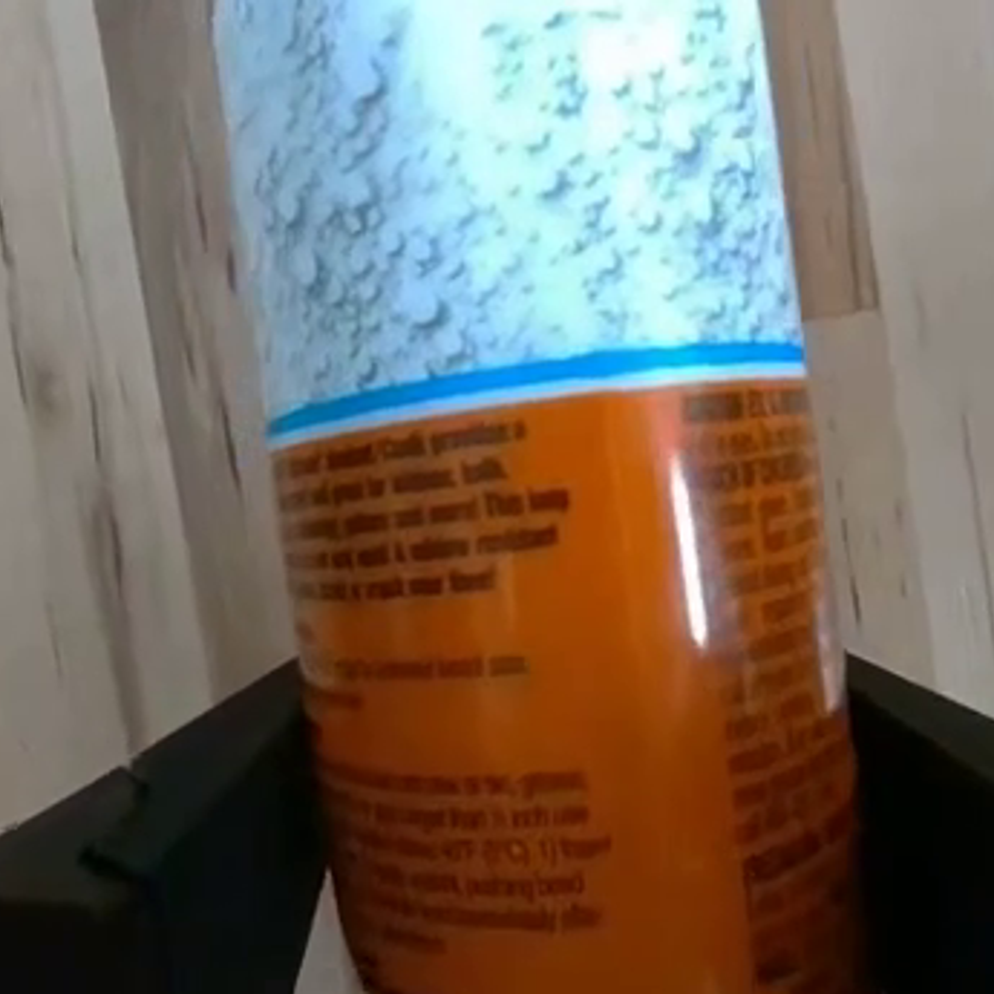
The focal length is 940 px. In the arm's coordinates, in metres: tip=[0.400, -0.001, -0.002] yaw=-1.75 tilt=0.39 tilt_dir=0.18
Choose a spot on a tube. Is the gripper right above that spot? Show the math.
Tube: at (537, 580)
Spot straight below the gripper: (583, 680)
Gap right in the image ≈ -0.002 m
Gap up in the image ≈ 0.014 m
Image right, in the arm's axes = (cos(yaw), sin(yaw)) = (cos(-1.75), sin(-1.75)) = (-0.178, -0.984)
Image up, in the arm's axes = (-sin(yaw), cos(yaw)) = (0.984, -0.178)
Move = gap right × image right + gap up × image up = -0.002 × (-0.178, -0.984) + 0.014 × (0.984, -0.178) = (0.014, -0.001) m
Target = tip + move = (0.400, -0.001) + (0.014, -0.001) = (0.414, -0.002) m
Length of the move = √(0.014² + (-0.001)²) = 0.014 m
Lined up (within 0.02 m)? 0.014 < 0.02, so yes
